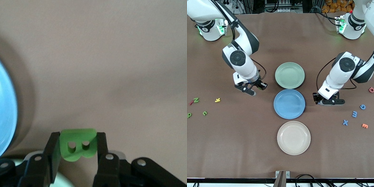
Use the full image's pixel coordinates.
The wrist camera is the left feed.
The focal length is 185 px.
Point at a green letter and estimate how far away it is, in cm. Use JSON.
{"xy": [77, 144], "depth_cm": 14.8}
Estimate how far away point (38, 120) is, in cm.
25.6
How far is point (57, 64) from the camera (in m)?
0.237
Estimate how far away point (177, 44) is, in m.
0.216
